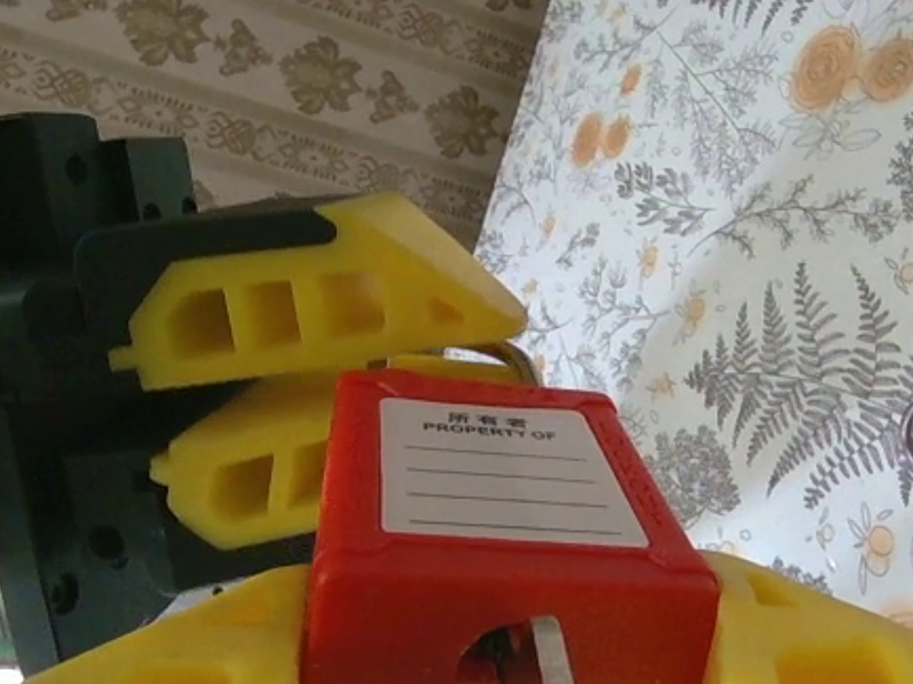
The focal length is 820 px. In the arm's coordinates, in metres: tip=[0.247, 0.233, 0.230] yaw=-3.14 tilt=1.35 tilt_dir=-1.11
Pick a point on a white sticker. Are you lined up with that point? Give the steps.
White sticker: at (468, 470)
Where the gripper would land if it went straight down: (496, 609)
Gap right in the image ≈ 0.011 m, after correcting for the viewing angle (in raw pixels, the point is left of the landing spot)
Gap up in the image ≈ 0.011 m
Image right, in the arm's axes = (cos(yaw), sin(yaw)) = (cos(-3.14), sin(-3.14)) = (-1.000, -0.002)
Image up, in the arm's axes = (-sin(yaw), cos(yaw)) = (0.002, -1.000)
Move = gap right × image right + gap up × image up = 0.011 × (-1.000, -0.002) + 0.011 × (0.002, -1.000) = (-0.011, -0.011) m
New position = tip + move = (0.247, 0.233) + (-0.011, -0.011) = (0.236, 0.222) m
Length of the move = √((-0.011)² + (-0.011)²) = 0.016 m
Lined up (within 0.02 m)? 0.016 < 0.02, so yes
